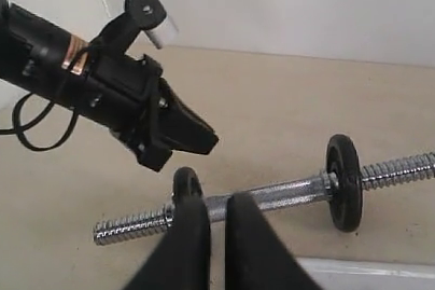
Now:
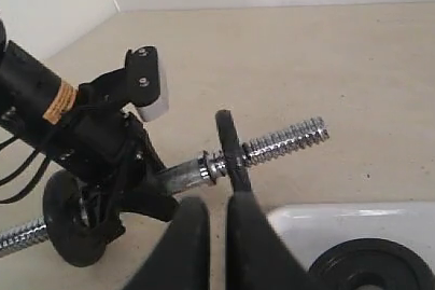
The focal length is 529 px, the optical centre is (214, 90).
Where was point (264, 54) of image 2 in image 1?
[260, 101]
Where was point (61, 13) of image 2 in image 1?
hidden
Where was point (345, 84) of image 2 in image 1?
hidden
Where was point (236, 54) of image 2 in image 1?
[233, 98]
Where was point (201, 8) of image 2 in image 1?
[200, 47]
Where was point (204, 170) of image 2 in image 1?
hidden
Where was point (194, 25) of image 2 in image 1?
[193, 64]
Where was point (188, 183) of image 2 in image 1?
hidden
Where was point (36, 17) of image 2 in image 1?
hidden
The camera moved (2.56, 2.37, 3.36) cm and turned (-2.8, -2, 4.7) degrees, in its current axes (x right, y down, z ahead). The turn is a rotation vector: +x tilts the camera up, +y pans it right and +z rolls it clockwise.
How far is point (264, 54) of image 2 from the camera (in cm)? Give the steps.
Same point in image 1: (260, 101)
Lens distortion: small
Corrected for the turn = (260, 101) rotated by (2.8, 2, -4.7) degrees = (278, 71)
Shift in y = 71 - 54 = 17 px
Pixels from centre = 71 - 90 = -19 px
Depth = (focal length × move down - pixels from centre × move ahead) / shift = (529 × 2.37 - (-19) × 3.36) / 17 = (1253.73 - (-63.84)) / 17 = 1317.57 / 17 = 77.5 cm
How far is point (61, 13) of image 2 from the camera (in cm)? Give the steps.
Same point in image 1: hidden, so can't triangulate
Depth by eye ≈ 112.6 cm
